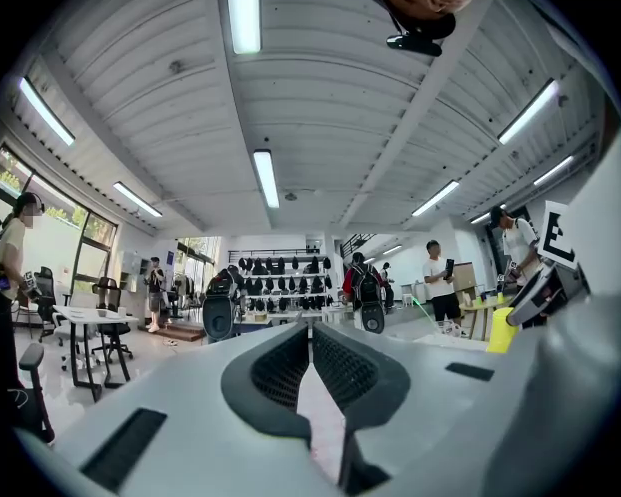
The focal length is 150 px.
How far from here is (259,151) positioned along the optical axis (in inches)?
57.77

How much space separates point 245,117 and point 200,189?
171.1cm

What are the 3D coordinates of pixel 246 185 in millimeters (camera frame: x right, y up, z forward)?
(-1127, 1116, 2442)

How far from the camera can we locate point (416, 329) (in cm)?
282.3

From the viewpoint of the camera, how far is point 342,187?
2.702m

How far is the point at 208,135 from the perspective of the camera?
1415 mm

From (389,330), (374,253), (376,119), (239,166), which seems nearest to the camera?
(376,119)

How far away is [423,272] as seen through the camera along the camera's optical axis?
2.077m

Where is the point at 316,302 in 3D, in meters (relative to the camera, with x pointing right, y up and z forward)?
(0.122, -1.102, 2.977)

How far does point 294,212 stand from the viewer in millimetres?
3499

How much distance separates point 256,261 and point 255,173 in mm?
1775

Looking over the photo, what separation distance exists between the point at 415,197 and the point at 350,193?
1.601 metres

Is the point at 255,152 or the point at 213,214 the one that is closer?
the point at 255,152

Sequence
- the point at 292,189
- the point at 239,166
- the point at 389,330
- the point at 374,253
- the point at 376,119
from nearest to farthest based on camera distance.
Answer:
the point at 376,119 < the point at 239,166 < the point at 292,189 < the point at 389,330 < the point at 374,253

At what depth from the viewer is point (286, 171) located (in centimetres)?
224.6

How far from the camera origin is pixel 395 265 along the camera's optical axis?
5720mm

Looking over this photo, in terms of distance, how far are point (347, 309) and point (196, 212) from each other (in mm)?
3848

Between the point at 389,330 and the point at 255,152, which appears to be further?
the point at 389,330

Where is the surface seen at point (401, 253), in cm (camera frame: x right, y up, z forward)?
(357.5, -19.5, 543.9)

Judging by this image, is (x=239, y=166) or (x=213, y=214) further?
(x=213, y=214)

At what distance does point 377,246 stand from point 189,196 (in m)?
5.857

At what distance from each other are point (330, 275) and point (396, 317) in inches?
97.57

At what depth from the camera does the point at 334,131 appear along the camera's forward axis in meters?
1.606
